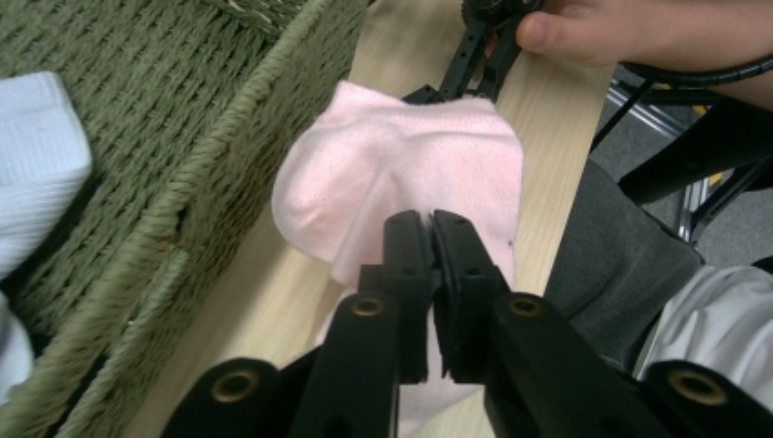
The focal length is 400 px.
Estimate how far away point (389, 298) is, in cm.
7.3
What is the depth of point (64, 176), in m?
0.193
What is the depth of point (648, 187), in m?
0.507
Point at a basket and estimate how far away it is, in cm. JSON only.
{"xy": [199, 79], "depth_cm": 23.7}
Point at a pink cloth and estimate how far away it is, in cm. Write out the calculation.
Position in the image: (391, 157)
Edges: (277, 179), (519, 198)
Apparent size = √((519 - 277)² + (198 - 179)²) = 243 px
Physical size ≈ 9.0 cm
Distance = focal length × physical size / apparent size = 400 × 9.0 / 243 = 14.8 cm
